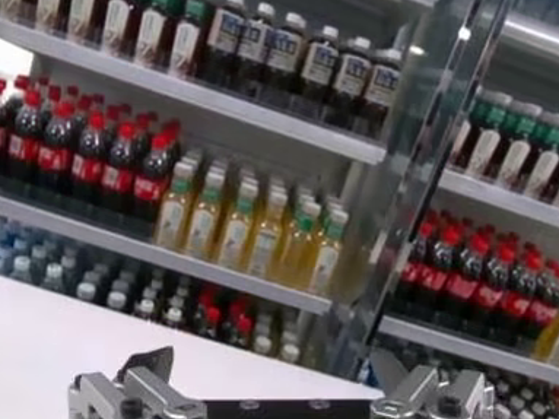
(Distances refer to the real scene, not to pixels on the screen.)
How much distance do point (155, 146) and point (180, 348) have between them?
0.581 meters

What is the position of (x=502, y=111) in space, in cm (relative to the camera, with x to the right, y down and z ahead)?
(48.7, -21.2, 110.3)

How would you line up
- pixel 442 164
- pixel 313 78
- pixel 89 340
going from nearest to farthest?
pixel 89 340 → pixel 442 164 → pixel 313 78

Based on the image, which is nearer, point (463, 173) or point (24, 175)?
point (24, 175)

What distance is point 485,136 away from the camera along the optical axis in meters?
1.106

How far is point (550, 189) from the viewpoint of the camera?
1160 millimetres

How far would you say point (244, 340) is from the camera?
110.4 cm

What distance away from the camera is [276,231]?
1.076 metres

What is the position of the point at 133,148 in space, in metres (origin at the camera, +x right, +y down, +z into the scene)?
(-0.317, -0.132, 1.031)

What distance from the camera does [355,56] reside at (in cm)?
105.0

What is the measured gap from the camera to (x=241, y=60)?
1039mm

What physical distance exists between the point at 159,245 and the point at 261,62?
454 mm

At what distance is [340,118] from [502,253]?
1.624 feet

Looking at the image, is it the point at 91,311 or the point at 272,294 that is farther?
the point at 272,294

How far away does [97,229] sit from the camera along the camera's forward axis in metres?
1.018

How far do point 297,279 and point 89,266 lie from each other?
20.73 inches

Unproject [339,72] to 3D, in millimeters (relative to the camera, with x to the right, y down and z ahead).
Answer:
(125, -291, 1059)

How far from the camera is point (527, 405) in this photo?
1298 millimetres

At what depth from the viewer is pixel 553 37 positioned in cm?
106.3

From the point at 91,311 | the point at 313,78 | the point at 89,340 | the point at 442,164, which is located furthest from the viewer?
the point at 313,78

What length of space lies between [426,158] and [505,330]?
20.27 inches

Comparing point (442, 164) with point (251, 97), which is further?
point (251, 97)

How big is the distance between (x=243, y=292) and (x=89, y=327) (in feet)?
2.283
